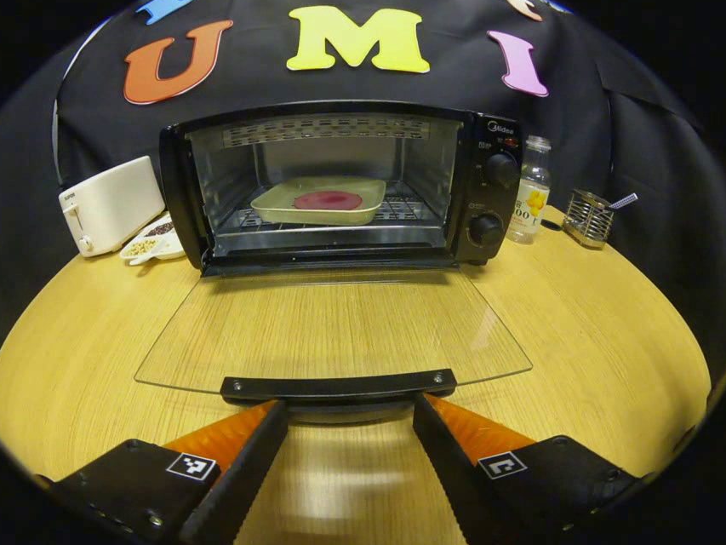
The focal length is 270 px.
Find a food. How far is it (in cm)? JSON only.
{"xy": [323, 199], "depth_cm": 29.6}
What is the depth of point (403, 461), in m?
0.126
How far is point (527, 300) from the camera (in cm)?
24.0
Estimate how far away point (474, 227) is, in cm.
23.6
